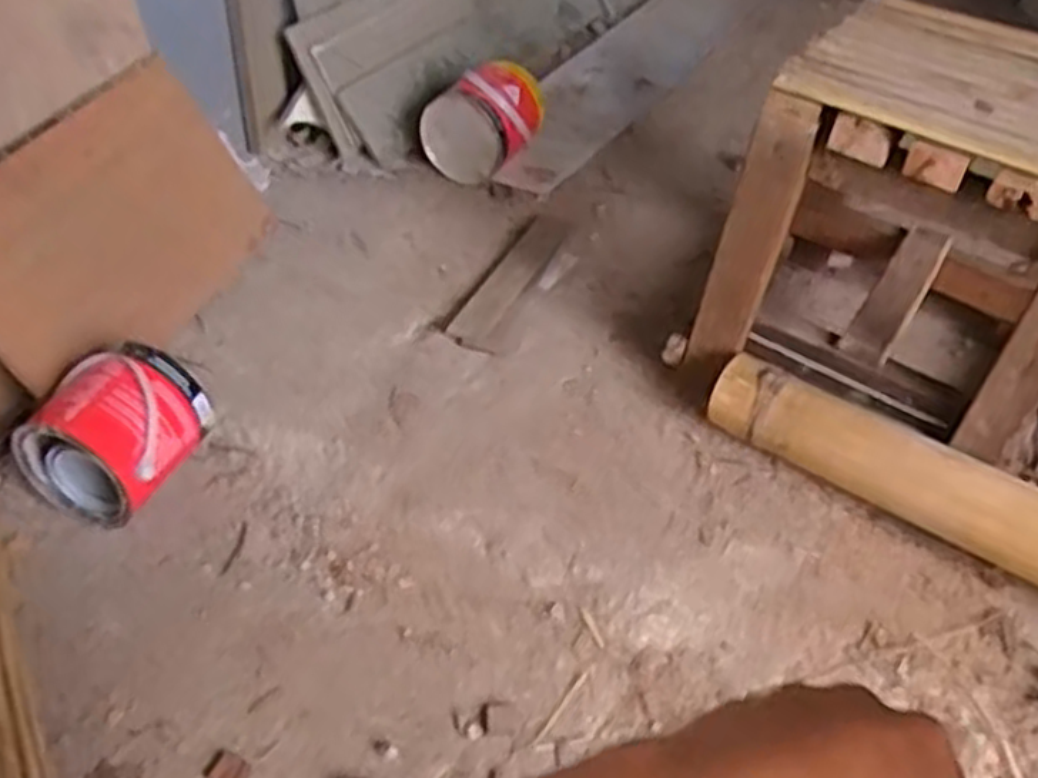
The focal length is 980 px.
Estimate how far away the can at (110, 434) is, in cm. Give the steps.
Edge pixels: (177, 362), (45, 501)
Physical size ≈ 22.1 cm
Size in the image = √((177 - 45)² + (501 - 362)²) = 192 px
Distance from the camera = focal length × physical size / size in the image = 980 × 22.1 / 192 = 112.8 cm
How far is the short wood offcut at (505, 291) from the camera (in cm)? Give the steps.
Edge pixels: (550, 216), (464, 346)
Physical size ≈ 23.0 cm
Size in the image = √((550 - 464)² + (346 - 216)²) = 156 px
Distance from the camera = focal length × physical size / size in the image = 980 × 23.0 / 156 = 144.5 cm
